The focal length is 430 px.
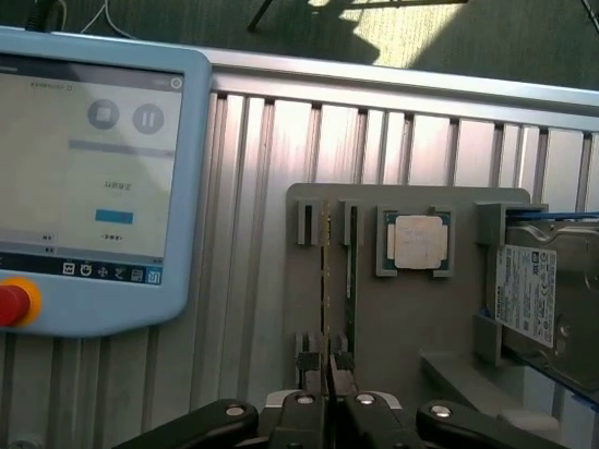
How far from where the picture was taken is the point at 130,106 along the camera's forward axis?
1.067 ft

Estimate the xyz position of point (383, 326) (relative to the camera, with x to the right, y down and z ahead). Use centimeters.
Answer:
(7.0, 8.6, 36.1)

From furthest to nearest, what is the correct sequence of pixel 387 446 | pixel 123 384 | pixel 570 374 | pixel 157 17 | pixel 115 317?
1. pixel 157 17
2. pixel 123 384
3. pixel 115 317
4. pixel 570 374
5. pixel 387 446

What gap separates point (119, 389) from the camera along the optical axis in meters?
0.356

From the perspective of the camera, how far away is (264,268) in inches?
14.15

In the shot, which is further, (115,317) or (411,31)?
(411,31)

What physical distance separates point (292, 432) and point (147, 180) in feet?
0.891

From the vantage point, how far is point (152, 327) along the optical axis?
0.356 meters

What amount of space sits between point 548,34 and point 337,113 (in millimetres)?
1157

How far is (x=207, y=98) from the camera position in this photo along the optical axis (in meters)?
0.330

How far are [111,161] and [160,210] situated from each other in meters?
0.053

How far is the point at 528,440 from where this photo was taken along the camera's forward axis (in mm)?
88

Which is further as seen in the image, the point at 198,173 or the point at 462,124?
the point at 462,124

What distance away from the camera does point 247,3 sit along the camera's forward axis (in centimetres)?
115.5

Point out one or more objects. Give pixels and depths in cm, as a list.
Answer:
- teach pendant (56, 157): 32.2 cm
- ram stick (349, 267): 35.1 cm

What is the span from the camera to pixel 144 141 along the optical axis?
325mm

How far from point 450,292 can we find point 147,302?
0.244 metres

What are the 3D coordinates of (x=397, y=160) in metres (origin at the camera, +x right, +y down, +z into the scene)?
(0.083, -0.054, 0.367)
